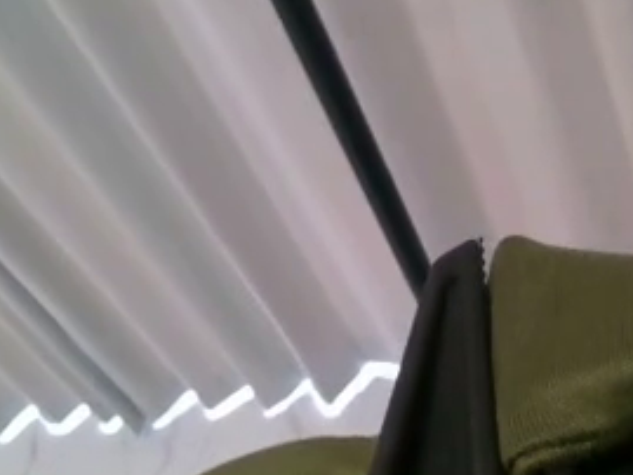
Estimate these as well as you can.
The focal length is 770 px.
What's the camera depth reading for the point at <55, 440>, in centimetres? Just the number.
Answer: 197.7
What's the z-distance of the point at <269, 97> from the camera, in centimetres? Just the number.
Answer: 123.0
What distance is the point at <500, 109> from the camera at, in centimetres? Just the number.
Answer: 112.1
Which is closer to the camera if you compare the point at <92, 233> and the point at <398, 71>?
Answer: point at <398, 71>
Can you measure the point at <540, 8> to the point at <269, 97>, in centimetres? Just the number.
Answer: 44.1
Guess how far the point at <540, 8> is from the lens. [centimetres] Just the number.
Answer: 100.8
